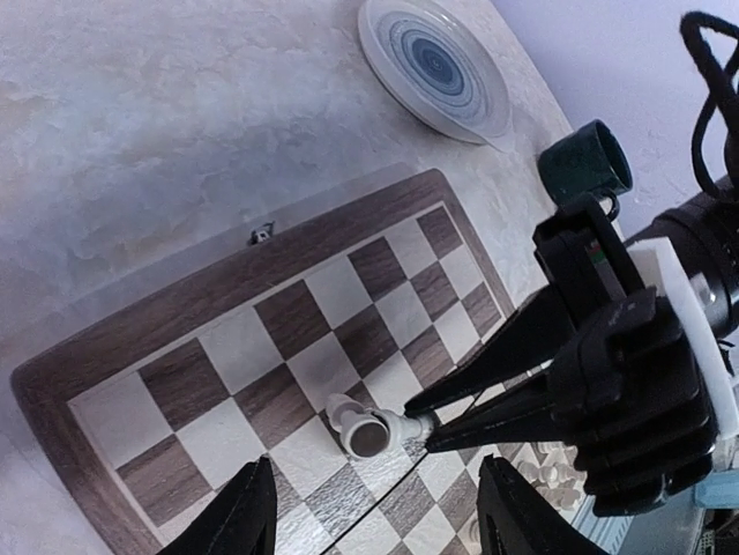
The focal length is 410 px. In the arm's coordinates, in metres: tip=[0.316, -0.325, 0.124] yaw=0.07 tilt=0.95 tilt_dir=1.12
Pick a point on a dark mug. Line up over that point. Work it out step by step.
Dark mug: pixel (586, 162)
Spot straight below the gripper: (376, 480)
Gap right in the picture ~ 0.313 m
Gap up in the picture ~ 0.253 m
Picture right, in the arm's axes = (cos(yaw), sin(yaw)) = (cos(0.07), sin(0.07)) = (0.998, 0.070)
Picture up, in the arm's axes = (-sin(yaw), cos(yaw)) = (-0.070, 0.998)
Move = gap right * picture right + gap up * picture up = 0.313 * (0.998, 0.070) + 0.253 * (-0.070, 0.998) = (0.295, 0.274) m
Target = tip + move = (0.316, -0.325) + (0.295, 0.274) = (0.611, -0.051) m
Distance to move = sqrt(0.295**2 + 0.274**2) = 0.403 m
Lined up before the move (within 0.02 m)? 0.403 >= 0.02, so no
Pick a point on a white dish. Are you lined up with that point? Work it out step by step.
White dish: pixel (427, 58)
Spot straight below the gripper: (376, 480)
Gap right in the picture ~ 0.139 m
Gap up in the picture ~ 0.331 m
Picture right, in the arm's axes = (cos(yaw), sin(yaw)) = (cos(0.07), sin(0.07)) = (0.998, 0.070)
Picture up, in the arm's axes = (-sin(yaw), cos(yaw)) = (-0.070, 0.998)
Move = gap right * picture right + gap up * picture up = 0.139 * (0.998, 0.070) + 0.331 * (-0.070, 0.998) = (0.116, 0.340) m
Target = tip + move = (0.316, -0.325) + (0.116, 0.340) = (0.432, 0.015) m
Distance to move = sqrt(0.116**2 + 0.340**2) = 0.359 m
Lined up (within 0.02 m)? 0.359 >= 0.02, so no
